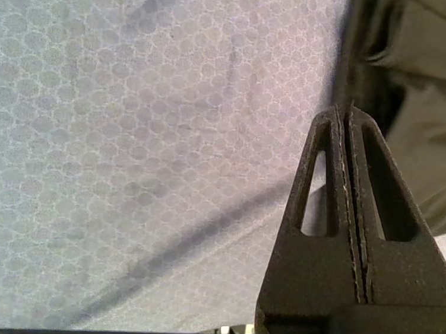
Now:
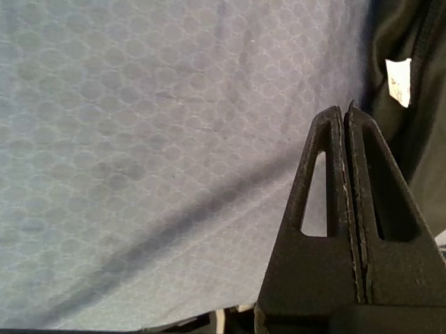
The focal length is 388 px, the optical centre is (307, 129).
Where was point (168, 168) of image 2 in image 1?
[185, 188]
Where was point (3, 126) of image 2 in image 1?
[60, 150]
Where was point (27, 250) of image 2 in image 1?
[68, 254]
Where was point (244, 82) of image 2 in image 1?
[250, 116]
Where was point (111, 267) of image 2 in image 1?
[135, 274]
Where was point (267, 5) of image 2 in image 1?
[270, 53]
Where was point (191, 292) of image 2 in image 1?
[201, 303]
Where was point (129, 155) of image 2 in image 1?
[154, 177]
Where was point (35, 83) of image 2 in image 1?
[86, 117]
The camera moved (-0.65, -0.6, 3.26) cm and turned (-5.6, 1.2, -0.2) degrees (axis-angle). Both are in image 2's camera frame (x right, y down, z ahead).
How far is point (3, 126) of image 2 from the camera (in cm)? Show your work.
Match in image 1: (60, 150)
Lens distortion: small
Without the rotation = (60, 150) rotated by (5.6, -1.2, 0.2) degrees = (49, 111)
Shift in x = 49 - 3 = 46 px
Pixels from centre = 49 - 307 = -258 px
Depth = (focal length * move right - pixels from centre * move ahead) / shift = (388 * (-0.65) - (-258) * 3.26) / 46 = (-252.2 - (-841.08)) / 46 = 588.88 / 46 = 12.8 cm
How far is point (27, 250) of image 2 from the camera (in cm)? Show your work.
Match in image 1: (68, 254)
Lens distortion: small
Without the rotation = (68, 254) rotated by (5.6, -1.2, 0.2) degrees = (63, 214)
Shift in x = 63 - 27 = 36 px
Pixels from centre = 63 - 307 = -244 px
Depth = (focal length * move right - pixels from centre * move ahead) / shift = (388 * (-0.65) - (-244) * 3.26) / 36 = (-252.2 - (-795.44)) / 36 = 543.24 / 36 = 15.1 cm
